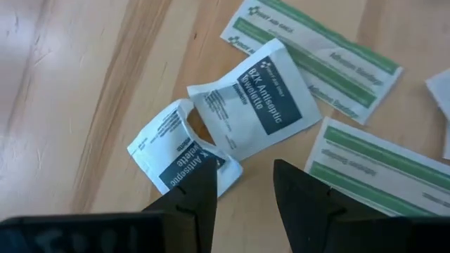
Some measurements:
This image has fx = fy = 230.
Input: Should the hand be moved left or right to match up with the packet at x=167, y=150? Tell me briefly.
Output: To line up with the packet at x=167, y=150, the gripper must shift left.
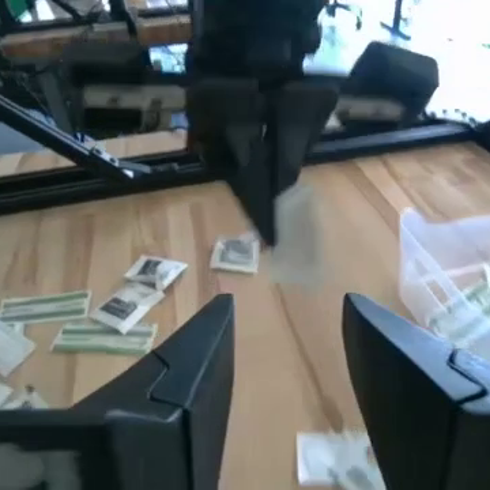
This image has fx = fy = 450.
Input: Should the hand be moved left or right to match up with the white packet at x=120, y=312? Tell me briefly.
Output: To line up with the white packet at x=120, y=312, the gripper must shift left.
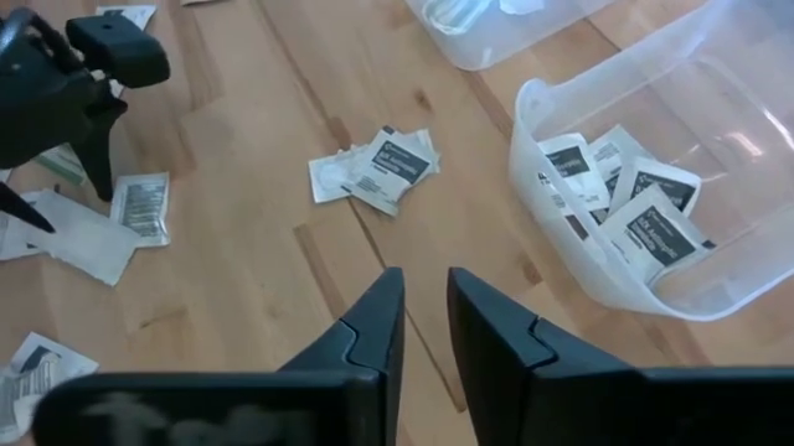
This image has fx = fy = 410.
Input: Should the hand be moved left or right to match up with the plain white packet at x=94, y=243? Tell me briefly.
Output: To line up with the plain white packet at x=94, y=243, the gripper must shift left.
